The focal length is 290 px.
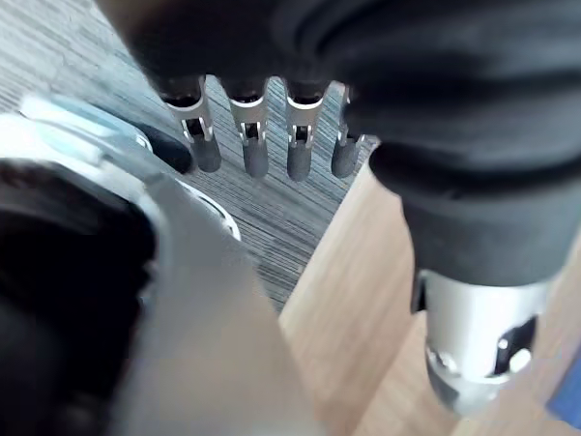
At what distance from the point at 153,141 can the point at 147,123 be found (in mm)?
36

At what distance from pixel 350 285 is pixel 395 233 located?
0.171 meters

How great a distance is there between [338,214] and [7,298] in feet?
2.162

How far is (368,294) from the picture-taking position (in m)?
0.729

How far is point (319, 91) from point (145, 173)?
0.132 m

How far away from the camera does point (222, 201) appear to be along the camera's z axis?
0.621 metres

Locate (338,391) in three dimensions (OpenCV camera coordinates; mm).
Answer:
(127, 452, 752)

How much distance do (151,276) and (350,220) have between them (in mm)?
578

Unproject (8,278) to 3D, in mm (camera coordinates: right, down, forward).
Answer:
(-95, 21, 98)

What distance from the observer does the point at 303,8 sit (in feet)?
0.148

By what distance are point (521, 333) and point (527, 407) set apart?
42.0 centimetres

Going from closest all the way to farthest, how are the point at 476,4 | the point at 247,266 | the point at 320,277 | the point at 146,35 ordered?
1. the point at 476,4
2. the point at 146,35
3. the point at 247,266
4. the point at 320,277

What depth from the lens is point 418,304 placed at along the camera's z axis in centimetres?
6.5

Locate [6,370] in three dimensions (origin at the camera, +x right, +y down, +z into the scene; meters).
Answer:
(-0.077, 0.041, 0.077)

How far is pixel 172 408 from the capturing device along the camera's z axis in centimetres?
6.0

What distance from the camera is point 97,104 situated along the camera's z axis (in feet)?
1.675

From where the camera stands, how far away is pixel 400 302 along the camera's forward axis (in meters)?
0.773

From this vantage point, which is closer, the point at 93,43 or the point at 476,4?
the point at 476,4

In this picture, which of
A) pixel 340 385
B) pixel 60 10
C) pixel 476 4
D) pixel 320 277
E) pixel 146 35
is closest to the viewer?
pixel 476 4

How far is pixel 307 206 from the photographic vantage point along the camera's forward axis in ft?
2.294

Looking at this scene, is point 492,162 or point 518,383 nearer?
point 492,162

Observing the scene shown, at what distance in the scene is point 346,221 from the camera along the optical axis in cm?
68.3

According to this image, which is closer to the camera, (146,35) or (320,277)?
(146,35)
